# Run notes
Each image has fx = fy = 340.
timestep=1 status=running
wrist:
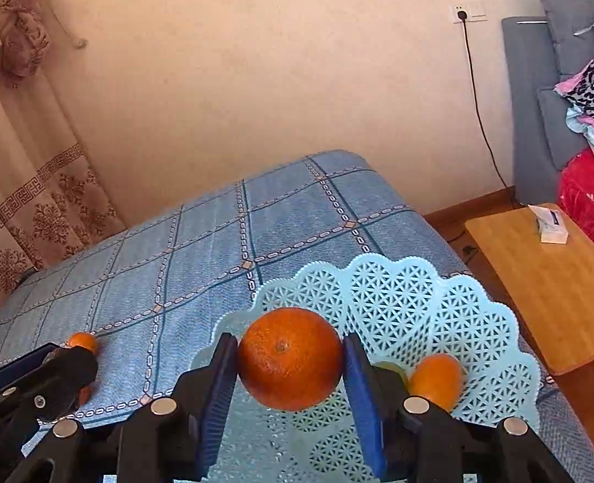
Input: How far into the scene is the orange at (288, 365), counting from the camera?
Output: About 10.5cm
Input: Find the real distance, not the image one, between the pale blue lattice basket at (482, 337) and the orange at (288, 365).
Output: About 15.9cm
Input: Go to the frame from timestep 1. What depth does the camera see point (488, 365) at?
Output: About 18.3cm
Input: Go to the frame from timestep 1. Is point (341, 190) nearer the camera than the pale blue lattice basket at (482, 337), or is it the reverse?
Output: The pale blue lattice basket at (482, 337)
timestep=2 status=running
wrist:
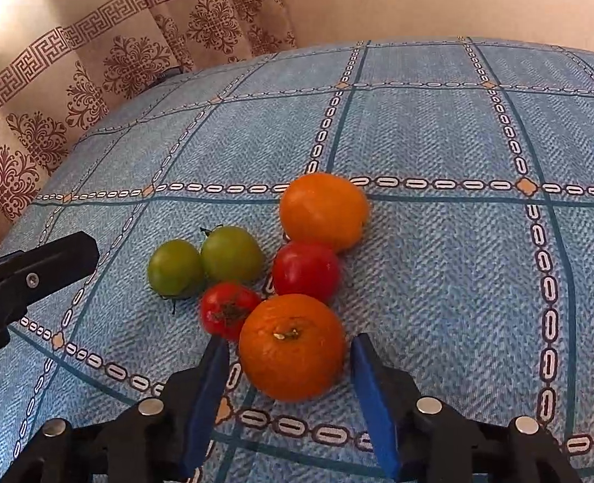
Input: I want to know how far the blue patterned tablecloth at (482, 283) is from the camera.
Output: About 12.6cm
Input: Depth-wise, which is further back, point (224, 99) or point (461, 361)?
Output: Point (224, 99)
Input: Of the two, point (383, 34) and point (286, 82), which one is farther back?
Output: Point (383, 34)
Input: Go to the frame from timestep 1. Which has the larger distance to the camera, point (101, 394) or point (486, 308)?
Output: Point (101, 394)
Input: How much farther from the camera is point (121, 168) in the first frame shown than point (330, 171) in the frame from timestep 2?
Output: 93.9cm
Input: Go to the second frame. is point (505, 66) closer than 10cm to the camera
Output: No
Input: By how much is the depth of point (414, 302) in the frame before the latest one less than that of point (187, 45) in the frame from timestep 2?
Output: 37.8cm
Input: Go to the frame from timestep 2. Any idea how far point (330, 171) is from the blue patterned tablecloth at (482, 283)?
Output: About 10.8cm
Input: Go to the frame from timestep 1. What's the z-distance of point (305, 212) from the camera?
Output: About 43.1cm
